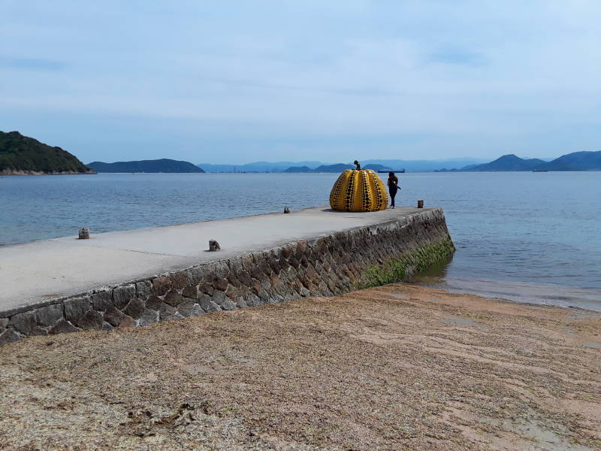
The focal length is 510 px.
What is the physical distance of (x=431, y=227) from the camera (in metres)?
19.0

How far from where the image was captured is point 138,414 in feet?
13.5

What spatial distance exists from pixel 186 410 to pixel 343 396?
4.62ft

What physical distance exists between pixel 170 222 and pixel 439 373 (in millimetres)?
27357

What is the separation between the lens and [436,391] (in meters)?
5.05

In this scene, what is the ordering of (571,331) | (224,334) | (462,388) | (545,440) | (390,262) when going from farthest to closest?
1. (390,262)
2. (571,331)
3. (224,334)
4. (462,388)
5. (545,440)

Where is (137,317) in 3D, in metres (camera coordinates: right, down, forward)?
(-2.19, 1.24, 6.90)

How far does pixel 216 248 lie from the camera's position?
941 centimetres

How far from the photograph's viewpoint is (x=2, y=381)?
4.66 m

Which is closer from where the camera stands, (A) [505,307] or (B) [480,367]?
(B) [480,367]

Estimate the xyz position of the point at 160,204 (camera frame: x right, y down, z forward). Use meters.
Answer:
(-13.32, -1.96, 48.66)

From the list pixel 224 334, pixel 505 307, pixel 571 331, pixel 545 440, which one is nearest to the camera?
pixel 545 440

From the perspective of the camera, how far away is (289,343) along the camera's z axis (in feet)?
20.9

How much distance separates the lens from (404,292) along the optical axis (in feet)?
39.9

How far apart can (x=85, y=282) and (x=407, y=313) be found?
17.5 feet

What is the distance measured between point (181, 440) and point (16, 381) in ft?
6.47

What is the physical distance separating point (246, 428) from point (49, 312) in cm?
328

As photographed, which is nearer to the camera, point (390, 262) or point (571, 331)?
point (571, 331)

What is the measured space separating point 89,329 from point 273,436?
3459mm

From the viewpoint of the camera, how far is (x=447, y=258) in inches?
763

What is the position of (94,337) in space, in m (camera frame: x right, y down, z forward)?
(-2.46, 1.33, 6.09)

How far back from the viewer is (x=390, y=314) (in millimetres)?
8781
